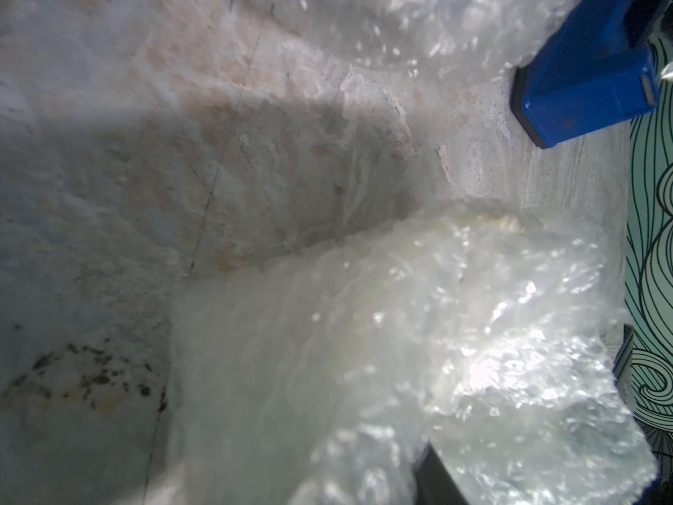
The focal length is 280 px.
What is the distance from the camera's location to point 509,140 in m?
0.210

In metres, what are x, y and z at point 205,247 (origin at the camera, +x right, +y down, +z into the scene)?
(-0.044, -0.002, 0.096)

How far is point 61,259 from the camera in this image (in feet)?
0.249

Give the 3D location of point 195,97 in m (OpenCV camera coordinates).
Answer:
(-0.045, -0.047, 0.091)

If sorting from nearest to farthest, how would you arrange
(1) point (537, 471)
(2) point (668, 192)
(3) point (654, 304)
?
(1) point (537, 471) → (2) point (668, 192) → (3) point (654, 304)

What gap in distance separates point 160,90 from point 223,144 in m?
0.022

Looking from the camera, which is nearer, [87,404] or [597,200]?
[87,404]

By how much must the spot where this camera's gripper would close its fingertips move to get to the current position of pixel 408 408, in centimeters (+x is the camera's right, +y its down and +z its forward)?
(1.7, -1.7, -2.9)

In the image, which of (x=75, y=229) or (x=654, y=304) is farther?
(x=654, y=304)

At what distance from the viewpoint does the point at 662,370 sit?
0.520 m

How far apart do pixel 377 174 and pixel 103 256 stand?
109 mm

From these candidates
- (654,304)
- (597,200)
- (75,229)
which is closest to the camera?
(75,229)

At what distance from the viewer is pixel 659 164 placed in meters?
0.457

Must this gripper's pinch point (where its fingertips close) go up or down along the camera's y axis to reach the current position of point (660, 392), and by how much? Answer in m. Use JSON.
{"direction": "down", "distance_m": 0.198}

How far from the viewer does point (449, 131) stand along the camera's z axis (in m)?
0.168

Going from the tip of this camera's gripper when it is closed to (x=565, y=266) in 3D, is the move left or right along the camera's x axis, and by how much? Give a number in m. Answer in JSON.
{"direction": "right", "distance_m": 0.073}

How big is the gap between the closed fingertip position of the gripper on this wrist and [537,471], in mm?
74

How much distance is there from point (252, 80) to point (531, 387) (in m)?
0.144

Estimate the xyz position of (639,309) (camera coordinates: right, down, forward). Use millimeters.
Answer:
(558, 98, 516)

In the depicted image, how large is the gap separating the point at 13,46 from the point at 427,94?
15.8cm

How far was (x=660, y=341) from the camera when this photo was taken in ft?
1.670

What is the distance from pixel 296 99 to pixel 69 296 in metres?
0.095

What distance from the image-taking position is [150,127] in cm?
8.5

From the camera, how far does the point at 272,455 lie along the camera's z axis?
0.208ft

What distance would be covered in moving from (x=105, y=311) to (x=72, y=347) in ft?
0.037

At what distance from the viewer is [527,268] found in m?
0.084

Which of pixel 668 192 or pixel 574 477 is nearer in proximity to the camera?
pixel 574 477
